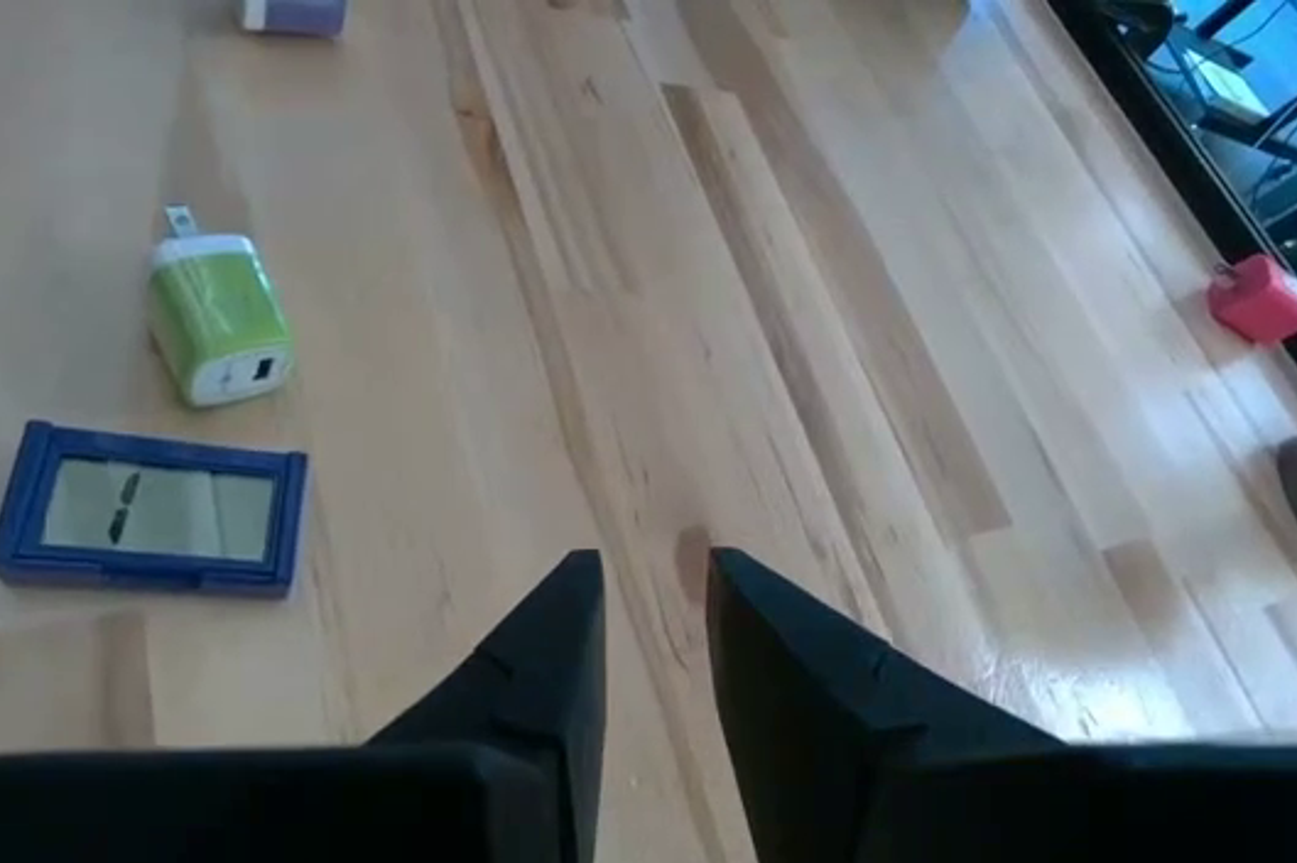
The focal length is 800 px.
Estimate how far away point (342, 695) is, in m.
0.196
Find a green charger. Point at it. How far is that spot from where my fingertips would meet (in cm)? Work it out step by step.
Where the fingertips would meet: pixel (673, 575), depth: about 10.9 cm
Green charger: pixel (216, 317), depth: about 19.6 cm
Forward = object depth - fingertip depth = 19.6 - 10.9 = 8.7 cm
Right of the fingertips: about -10.4 cm
Down from the fingertips: about -4.8 cm
Distance = sqrt(forward^2 + right^2 + down^2) = sqrt(8.7^2 + (-10.4)^2 + (-4.8)^2) = 14.4 cm
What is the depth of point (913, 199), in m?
0.400
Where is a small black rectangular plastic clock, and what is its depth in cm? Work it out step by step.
Location: (133, 513)
Edges: (138, 587), (156, 439)
Size in pixels = sqrt((156 - 138)^2 + (587 - 439)^2) = 149 px
Real size: about 3.5 cm
Distance = focal length * real size / size in pixels = 800 * 3.5 / 149 = 18.8 cm
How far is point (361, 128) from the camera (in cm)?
27.8
